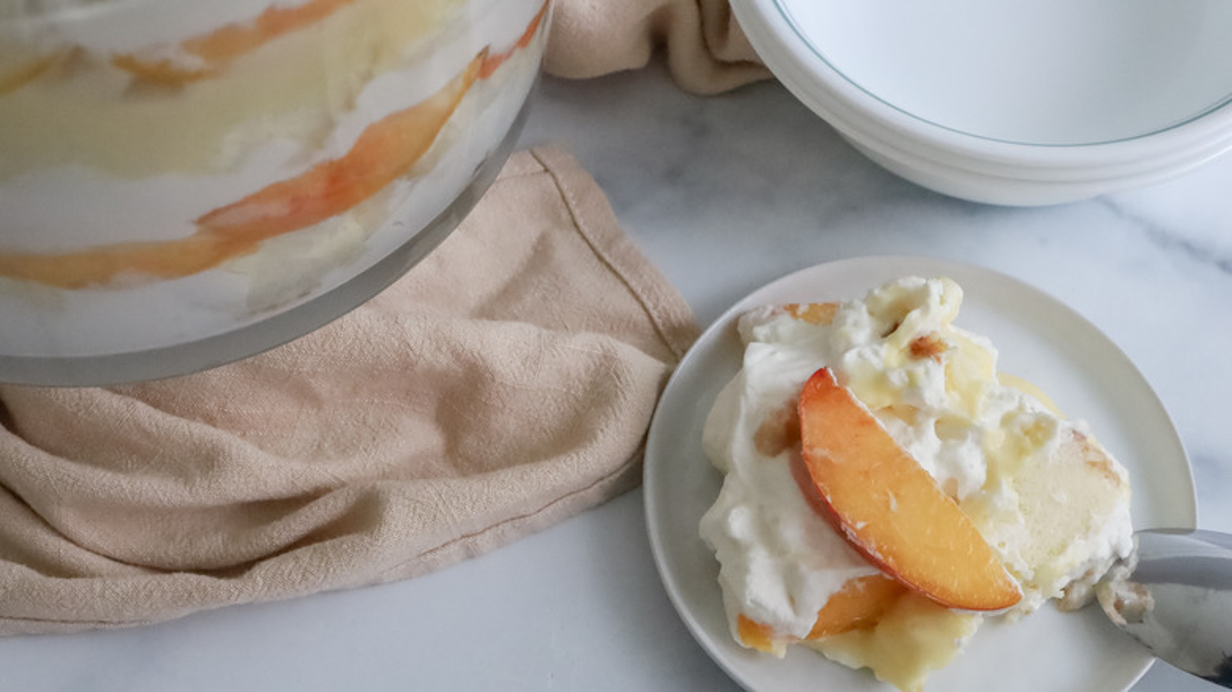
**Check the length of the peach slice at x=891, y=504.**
2.5 inches

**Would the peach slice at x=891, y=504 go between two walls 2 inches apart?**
yes

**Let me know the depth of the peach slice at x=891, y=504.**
15.5 inches

